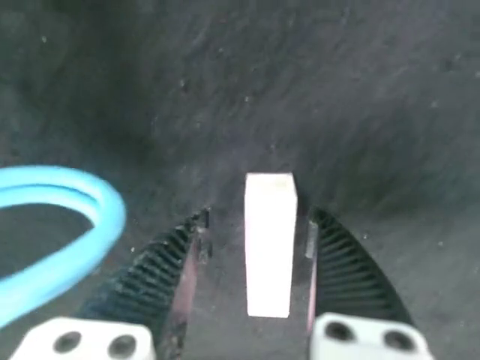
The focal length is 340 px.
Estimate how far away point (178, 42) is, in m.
0.10
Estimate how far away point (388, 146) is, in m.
0.11
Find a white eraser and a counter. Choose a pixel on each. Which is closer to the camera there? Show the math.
White eraser: at (268, 247), depth ≈ 12.6 cm
Counter: at (337, 90), depth ≈ 10.1 cm
Depths: 10.1 < 12.6
Answer: counter
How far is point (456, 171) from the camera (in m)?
0.11
